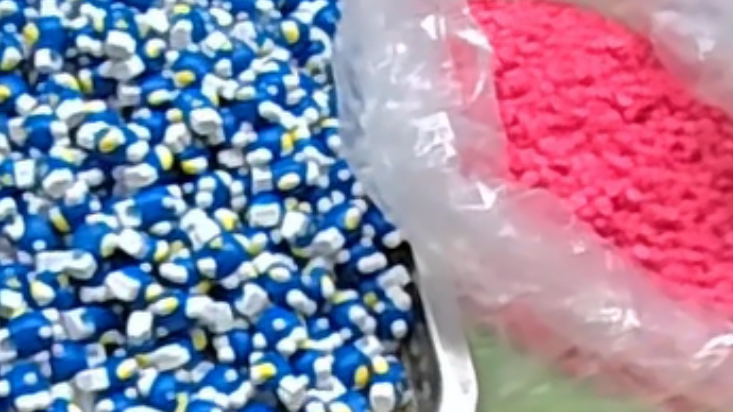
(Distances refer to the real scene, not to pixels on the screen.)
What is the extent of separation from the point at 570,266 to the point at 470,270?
0.097 feet

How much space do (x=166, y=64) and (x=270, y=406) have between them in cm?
12.1

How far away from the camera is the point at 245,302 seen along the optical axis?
373 mm

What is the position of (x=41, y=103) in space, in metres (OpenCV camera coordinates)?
(-0.109, -0.035, 0.391)

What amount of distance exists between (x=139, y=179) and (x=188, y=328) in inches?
2.05

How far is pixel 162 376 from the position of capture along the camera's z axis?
36.3 centimetres

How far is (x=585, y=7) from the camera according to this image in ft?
1.647

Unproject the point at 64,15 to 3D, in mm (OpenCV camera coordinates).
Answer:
(-104, -65, 401)

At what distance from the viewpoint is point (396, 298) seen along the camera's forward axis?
38.6 centimetres

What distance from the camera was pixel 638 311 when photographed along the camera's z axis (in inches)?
14.89

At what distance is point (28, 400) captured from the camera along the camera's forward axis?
34.6 centimetres

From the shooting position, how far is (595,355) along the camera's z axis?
0.373 m

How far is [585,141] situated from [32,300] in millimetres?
203

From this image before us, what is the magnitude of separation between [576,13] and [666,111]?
6.4cm

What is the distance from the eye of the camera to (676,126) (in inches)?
17.56

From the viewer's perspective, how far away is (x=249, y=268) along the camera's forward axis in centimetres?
37.7

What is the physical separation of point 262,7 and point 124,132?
9.0cm

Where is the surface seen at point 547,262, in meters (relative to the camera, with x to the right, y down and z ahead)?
(0.053, 0.017, 0.359)
